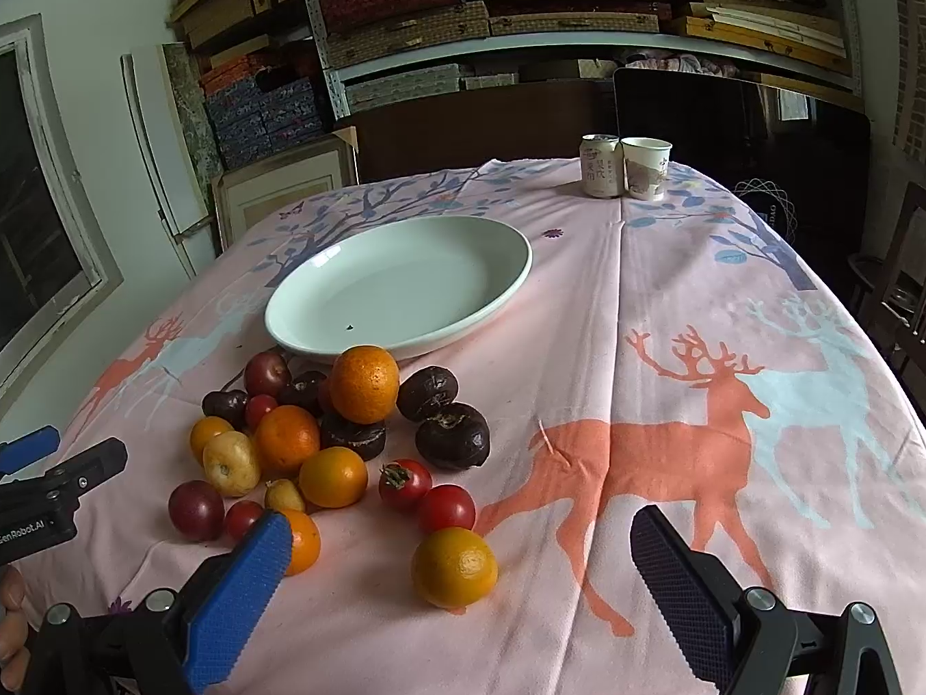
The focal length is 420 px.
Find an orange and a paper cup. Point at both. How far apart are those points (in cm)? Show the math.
Orange: pixel (364, 382), depth ~ 23.2 cm
Paper cup: pixel (645, 153), depth ~ 46.7 cm
Gap across the image ~ 43.9 cm
Depth gap = 46.7 - 23.2 = 23.5 cm
Distance = sqrt(gap across the image**2 + depth gap**2) = sqrt(43.9**2 + 23.5**2) = 49.8 cm
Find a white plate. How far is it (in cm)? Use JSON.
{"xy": [405, 286], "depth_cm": 41.1}
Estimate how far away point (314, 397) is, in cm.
29.2
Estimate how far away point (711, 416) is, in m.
0.235
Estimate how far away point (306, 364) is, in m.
0.348
